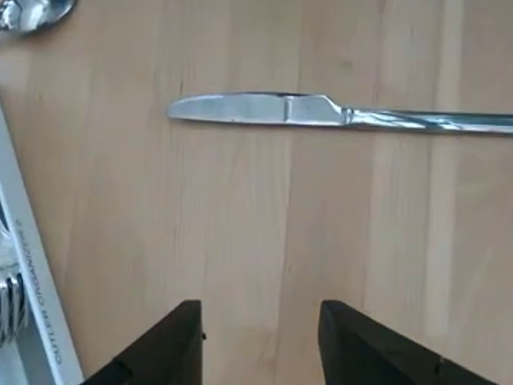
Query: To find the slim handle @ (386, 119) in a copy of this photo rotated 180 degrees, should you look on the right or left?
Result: Left.
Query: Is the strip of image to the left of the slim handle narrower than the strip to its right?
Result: No.
